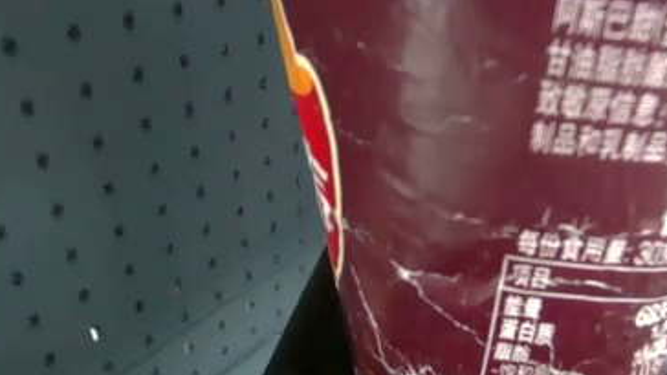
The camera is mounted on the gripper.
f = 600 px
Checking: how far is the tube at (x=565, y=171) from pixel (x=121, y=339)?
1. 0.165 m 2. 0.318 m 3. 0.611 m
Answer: 2. 0.318 m
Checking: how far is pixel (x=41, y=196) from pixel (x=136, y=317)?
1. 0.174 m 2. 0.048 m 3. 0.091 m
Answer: 3. 0.091 m
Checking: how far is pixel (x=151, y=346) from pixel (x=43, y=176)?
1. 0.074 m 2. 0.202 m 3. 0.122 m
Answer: 3. 0.122 m
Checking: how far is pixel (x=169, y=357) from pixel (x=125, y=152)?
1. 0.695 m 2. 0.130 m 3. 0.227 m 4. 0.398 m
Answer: 2. 0.130 m
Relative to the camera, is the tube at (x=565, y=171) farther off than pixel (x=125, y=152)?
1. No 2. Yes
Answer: 1. No
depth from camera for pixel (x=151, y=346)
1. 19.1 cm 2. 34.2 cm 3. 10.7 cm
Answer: 2. 34.2 cm
